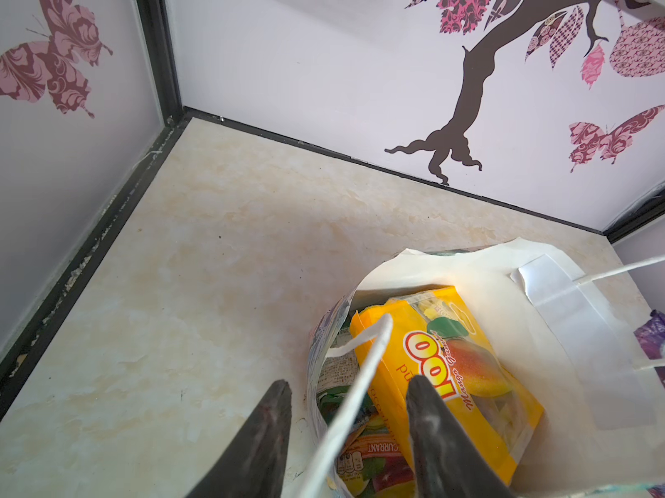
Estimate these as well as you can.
camera-to-point at column 226, row 96 distance (centimeters):
56.9
the point at column 533, row 232 z distance from camera (centimeters):
66.5
lens-to-point at column 209, row 105 distance (centimeters):
58.3
closer to viewer the point at column 19, row 458 vs the point at column 87, row 41:
point at column 19, row 458
